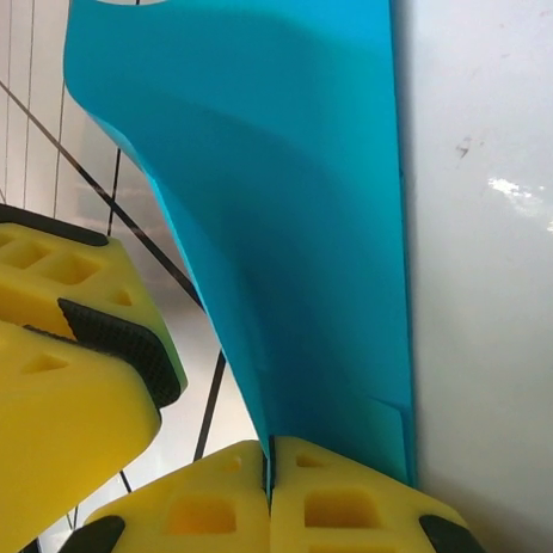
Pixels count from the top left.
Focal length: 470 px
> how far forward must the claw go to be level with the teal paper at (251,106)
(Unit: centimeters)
3
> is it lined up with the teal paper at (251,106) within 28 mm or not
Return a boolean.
false
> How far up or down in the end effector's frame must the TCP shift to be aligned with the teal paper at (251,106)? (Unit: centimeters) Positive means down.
-6
